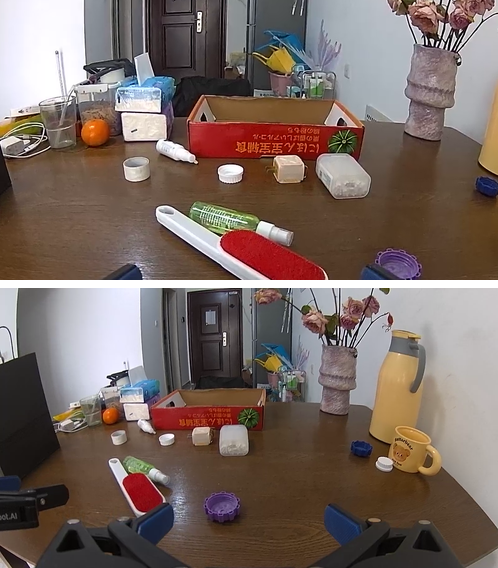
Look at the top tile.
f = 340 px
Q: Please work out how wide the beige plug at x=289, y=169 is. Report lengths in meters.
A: 0.054 meters
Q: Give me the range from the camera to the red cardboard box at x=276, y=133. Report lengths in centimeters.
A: 62.6 centimeters
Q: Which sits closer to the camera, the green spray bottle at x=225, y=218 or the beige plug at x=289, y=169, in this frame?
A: the green spray bottle
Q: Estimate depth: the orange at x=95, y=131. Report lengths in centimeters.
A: 67.5 centimeters
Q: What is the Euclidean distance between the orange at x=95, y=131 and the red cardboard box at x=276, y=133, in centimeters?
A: 38.5 centimeters
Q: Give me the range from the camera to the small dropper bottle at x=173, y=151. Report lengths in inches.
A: 24.6 inches
